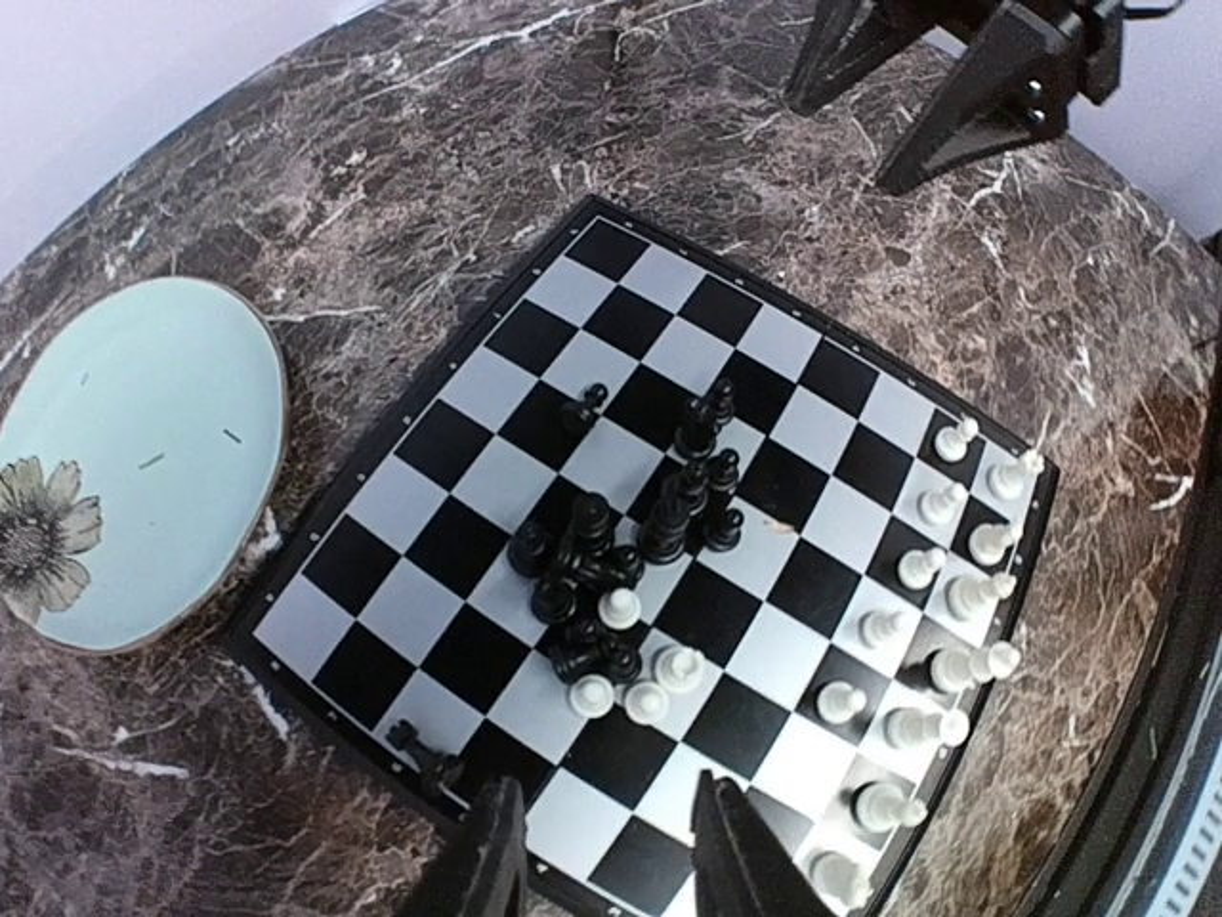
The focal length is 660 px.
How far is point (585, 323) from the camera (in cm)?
29.2
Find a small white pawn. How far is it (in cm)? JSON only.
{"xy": [951, 440], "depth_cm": 26.5}
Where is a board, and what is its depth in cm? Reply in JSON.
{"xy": [392, 616], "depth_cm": 24.0}
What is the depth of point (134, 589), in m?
0.24
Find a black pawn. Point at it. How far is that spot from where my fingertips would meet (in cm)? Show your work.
Where the fingertips would meet: pixel (610, 808), depth: about 9.2 cm
Black pawn: pixel (531, 543), depth: about 23.8 cm
Ahead = object depth - fingertip depth = 23.8 - 9.2 = 14.6 cm
Right of the fingertips: about -2.5 cm
Down from the fingertips: about -2.4 cm
Distance = sqrt(ahead^2 + right^2 + down^2) = sqrt(14.6^2 + (-2.5)^2 + (-2.4)^2) = 15.0 cm
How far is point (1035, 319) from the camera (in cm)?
32.5
